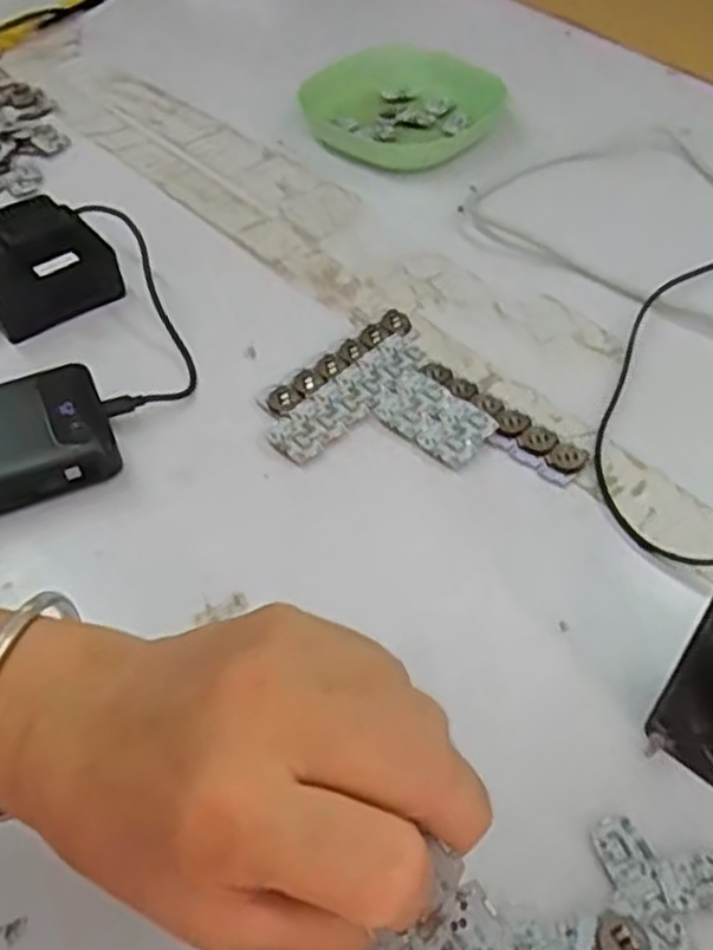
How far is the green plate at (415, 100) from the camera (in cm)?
66.3
